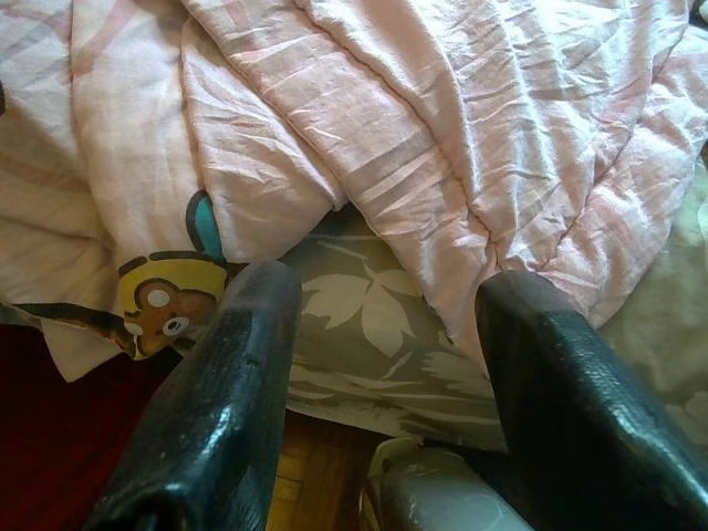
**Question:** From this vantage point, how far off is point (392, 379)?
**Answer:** Its depth is about 0.311m.

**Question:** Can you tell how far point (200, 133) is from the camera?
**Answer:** About 0.217m from the camera.

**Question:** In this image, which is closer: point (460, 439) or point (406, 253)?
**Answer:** Point (406, 253), it seems.

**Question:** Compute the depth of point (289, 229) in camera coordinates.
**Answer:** Roughly 0.229m.

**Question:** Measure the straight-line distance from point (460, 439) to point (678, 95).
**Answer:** approx 0.309m

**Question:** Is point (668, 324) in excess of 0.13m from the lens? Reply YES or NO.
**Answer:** YES.

